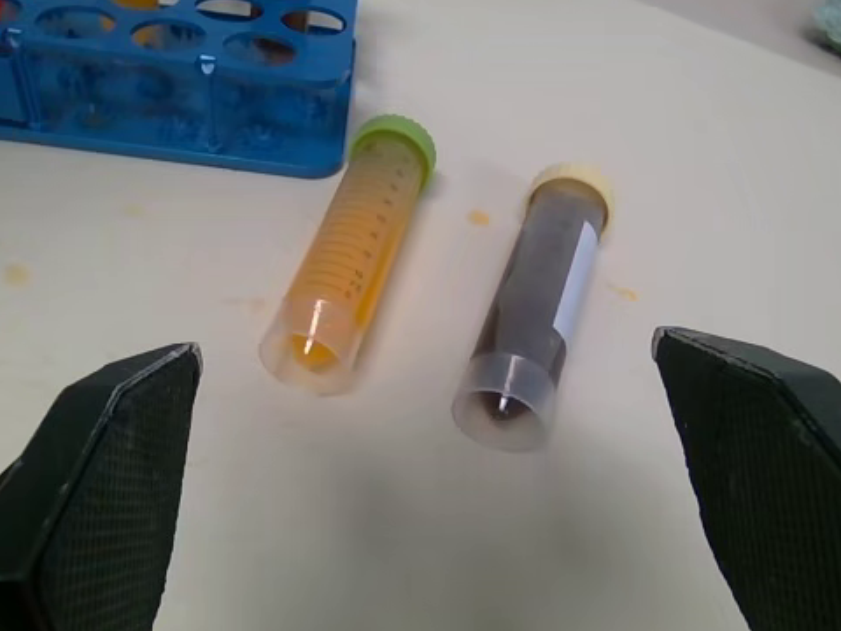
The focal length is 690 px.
Q1. The small white label stays where it is. Does the green cap @ (389, 123) need to move up or down in the image to get there?
A1. Down.

Q2. Someone wants to drag the green cap @ (389, 123) to the small white label. Do they drag it right or left in the picture?
A2. Right.

Q3. Which horizontal direction does the yellow test tube take toward the small white label in this image, right or left?
A3. Right.

Q4. If someone slid the green cap @ (389, 123) over to the yellow test tube, would it travel up or down in the frame?
A4. Down.

Q5. I'm curious, is the yellow test tube narrower than 6cm?
A5. Yep.

